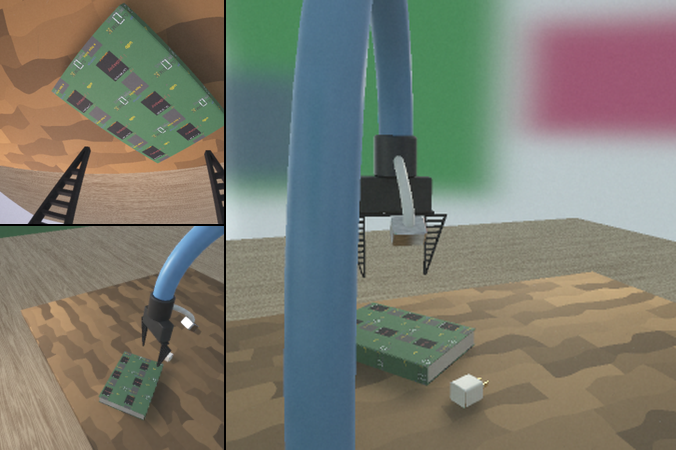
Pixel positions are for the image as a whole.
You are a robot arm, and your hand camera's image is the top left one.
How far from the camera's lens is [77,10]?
19.2 centimetres

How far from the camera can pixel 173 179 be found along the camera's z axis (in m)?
1.81

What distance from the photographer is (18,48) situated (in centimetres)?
24.1

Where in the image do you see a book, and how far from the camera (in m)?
(139, 89), 0.214 m

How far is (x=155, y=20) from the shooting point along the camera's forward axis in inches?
7.15

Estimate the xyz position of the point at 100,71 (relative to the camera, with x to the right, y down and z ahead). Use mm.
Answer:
(-15, -48, 209)

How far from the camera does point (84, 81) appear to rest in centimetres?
22.3

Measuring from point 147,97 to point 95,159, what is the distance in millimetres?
220

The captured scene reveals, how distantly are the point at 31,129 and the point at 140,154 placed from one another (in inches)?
9.36

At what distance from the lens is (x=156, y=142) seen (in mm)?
270

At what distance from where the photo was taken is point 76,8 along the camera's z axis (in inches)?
7.50

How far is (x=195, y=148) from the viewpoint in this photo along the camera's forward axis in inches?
12.13

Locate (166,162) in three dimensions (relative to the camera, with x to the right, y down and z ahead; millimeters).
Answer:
(111, 109, 350)
